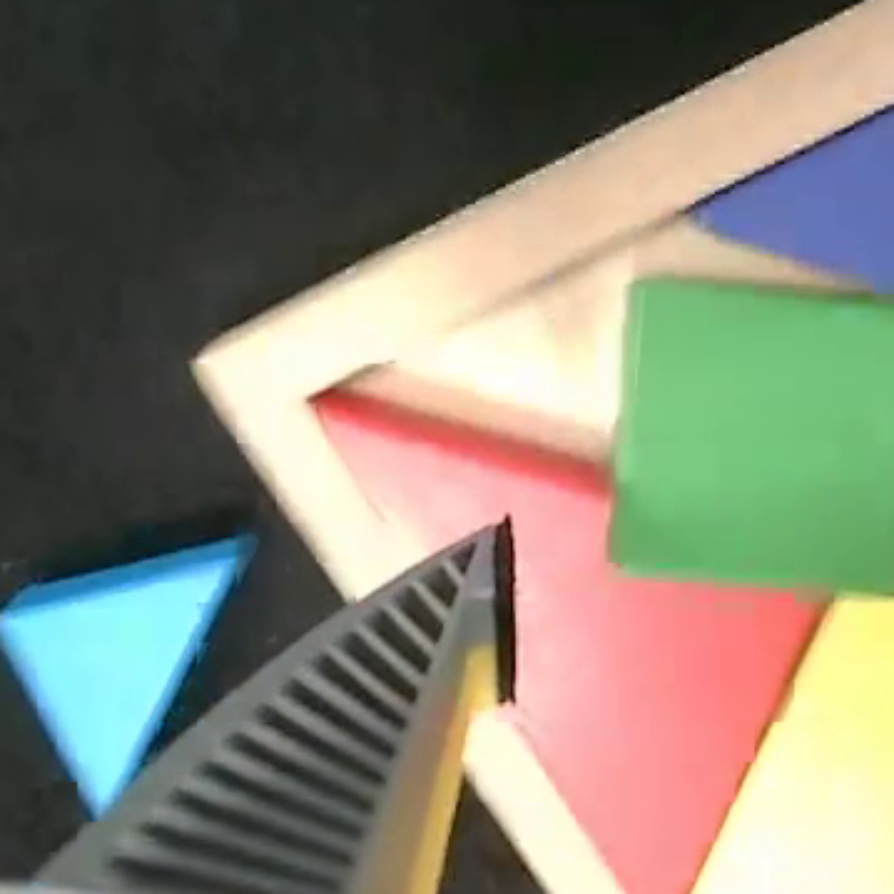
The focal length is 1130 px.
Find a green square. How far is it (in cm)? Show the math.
Location: (770, 432)
Edge pixels: (750, 582), (784, 286)
Apparent span = √((784 − 750)² + (582 − 286)²) = 298 px
True span ≈ 3.6 cm
Distance = focal length × true span ÷ apparent span = 1130 × 3.6 ÷ 298 = 13.7 cm
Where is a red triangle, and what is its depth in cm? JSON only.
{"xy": [623, 676], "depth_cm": 14.6}
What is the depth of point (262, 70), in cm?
13.2
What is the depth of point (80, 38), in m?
0.133
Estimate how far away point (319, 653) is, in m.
0.105
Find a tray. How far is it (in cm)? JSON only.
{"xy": [424, 302], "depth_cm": 13.3}
